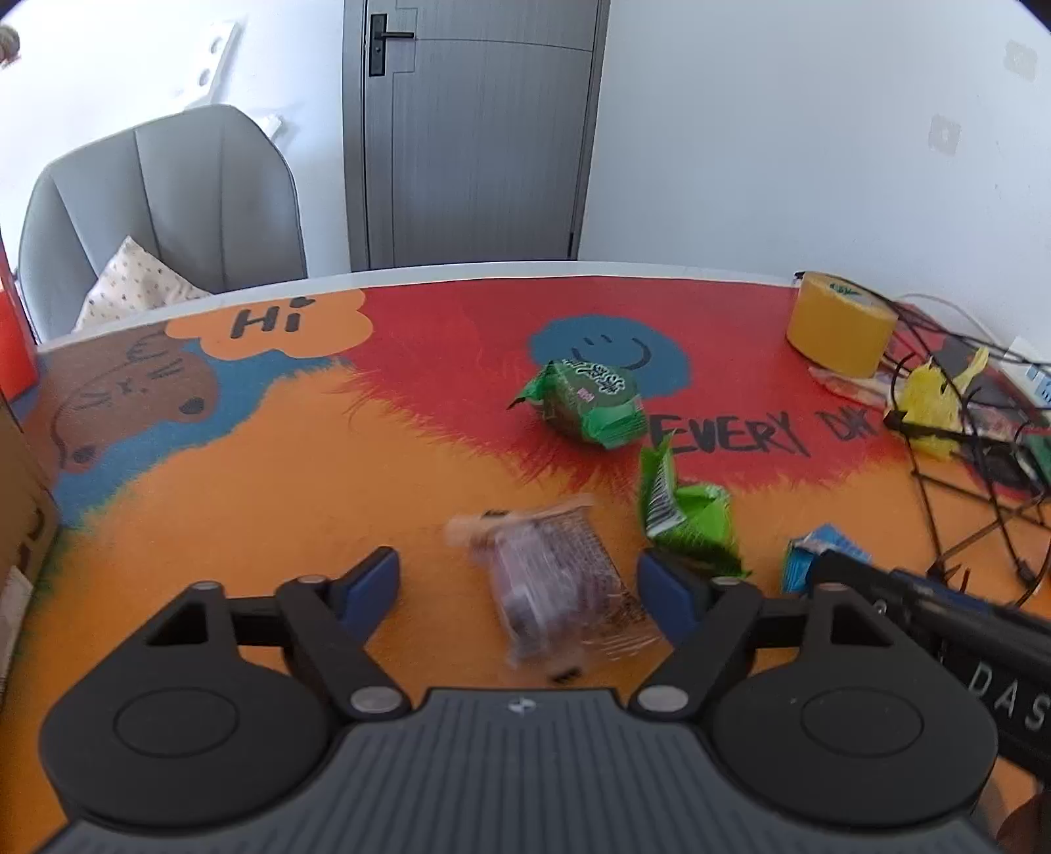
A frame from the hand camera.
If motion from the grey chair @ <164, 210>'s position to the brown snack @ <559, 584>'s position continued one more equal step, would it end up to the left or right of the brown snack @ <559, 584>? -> right
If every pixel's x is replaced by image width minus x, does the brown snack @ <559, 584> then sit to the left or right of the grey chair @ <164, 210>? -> left
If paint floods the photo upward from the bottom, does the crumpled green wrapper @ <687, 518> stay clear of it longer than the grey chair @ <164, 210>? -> no
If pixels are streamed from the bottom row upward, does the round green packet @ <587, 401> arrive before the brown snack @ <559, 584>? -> no
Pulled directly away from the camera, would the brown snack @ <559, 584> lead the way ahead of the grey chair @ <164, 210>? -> no
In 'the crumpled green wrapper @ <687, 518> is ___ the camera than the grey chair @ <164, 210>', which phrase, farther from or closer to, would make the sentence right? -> closer to
